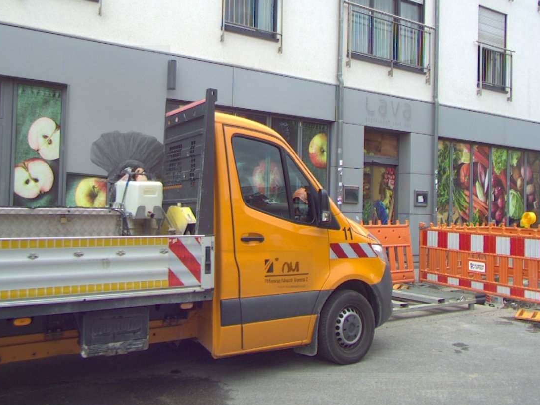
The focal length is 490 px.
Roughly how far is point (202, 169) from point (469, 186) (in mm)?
12051

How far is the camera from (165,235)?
3582 mm

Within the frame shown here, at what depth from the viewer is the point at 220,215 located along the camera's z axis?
3960mm

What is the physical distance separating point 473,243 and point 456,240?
0.95ft

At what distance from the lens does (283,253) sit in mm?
4315

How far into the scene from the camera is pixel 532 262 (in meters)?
9.76

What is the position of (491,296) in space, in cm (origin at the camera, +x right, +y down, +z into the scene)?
(379, 156, 922)

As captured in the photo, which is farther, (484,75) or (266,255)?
(484,75)

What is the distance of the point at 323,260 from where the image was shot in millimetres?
4646

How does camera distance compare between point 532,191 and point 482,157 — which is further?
point 532,191

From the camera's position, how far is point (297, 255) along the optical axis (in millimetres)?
4493

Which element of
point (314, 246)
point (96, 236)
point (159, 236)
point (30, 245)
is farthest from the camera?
point (314, 246)

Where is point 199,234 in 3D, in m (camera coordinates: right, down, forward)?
(-0.54, 0.24, 3.71)

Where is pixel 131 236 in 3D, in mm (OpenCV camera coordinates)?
(-991, 241, 3402)

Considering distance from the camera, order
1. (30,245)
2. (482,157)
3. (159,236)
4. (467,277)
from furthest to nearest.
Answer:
(482,157) > (467,277) > (159,236) > (30,245)

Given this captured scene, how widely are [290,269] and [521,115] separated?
13.6m

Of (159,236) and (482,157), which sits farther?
(482,157)

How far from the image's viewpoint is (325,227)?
472cm

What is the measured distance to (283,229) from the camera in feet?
14.2

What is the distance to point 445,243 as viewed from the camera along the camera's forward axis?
340 inches

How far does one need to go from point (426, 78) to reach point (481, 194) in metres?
3.79

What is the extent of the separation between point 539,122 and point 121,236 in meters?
15.8

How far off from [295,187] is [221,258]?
1402mm
